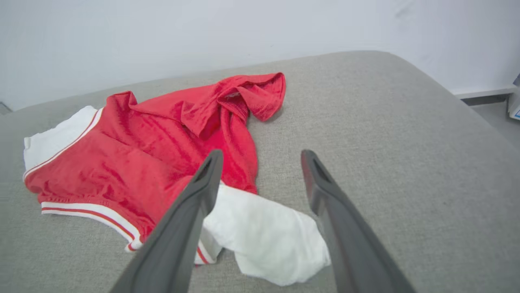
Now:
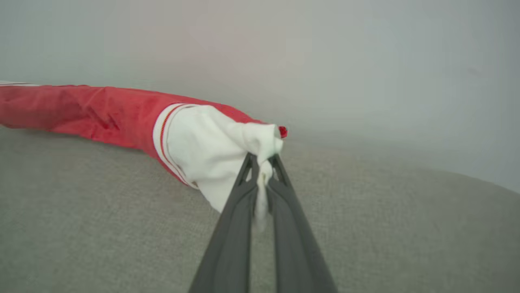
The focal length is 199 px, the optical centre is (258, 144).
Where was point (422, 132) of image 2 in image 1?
[342, 42]
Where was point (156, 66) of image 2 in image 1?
[166, 50]
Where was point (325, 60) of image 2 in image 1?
[266, 13]
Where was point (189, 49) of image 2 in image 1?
[185, 30]
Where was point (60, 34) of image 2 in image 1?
[97, 47]
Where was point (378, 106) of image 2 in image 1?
[308, 33]
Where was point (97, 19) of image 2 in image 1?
[124, 28]
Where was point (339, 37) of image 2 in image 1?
out of view
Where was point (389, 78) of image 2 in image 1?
[306, 12]
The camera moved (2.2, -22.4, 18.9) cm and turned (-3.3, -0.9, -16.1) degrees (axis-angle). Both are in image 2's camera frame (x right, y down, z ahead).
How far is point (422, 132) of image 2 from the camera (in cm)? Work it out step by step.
Match in image 1: (342, 42)
Lens distortion: small
With the camera's turn undone = (342, 42) rotated by (3.3, 0.9, 16.1) degrees = (376, 56)
Disparity in y = 56 − 132 = -76 px
Pixels from centre = 56 − 144 = -88 px
Depth = (focal length × move down − pixels from centre × move ahead) / disparity = (199 × (-22.4) − (-88) × 18.9) / (-76) = (-4457.6 − (-1663.2)) / (-76) = -2794.4 / (-76) = 36.8 cm
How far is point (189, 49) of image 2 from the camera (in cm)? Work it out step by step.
Match in image 1: (185, 30)
Lens distortion: small
With the camera's turn undone = (185, 30) rotated by (3.3, 0.9, 16.1) degrees = (223, -1)
Disparity in y = -1 − 49 = -50 px
Pixels from centre = -1 − 144 = -145 px
Depth = (focal length × move down − pixels from centre × move ahead) / disparity = (199 × (-22.4) − (-145) × 18.9) / (-50) = (-4457.6 − (-2740.5)) / (-50) = -1717.1 / (-50) = 34.3 cm
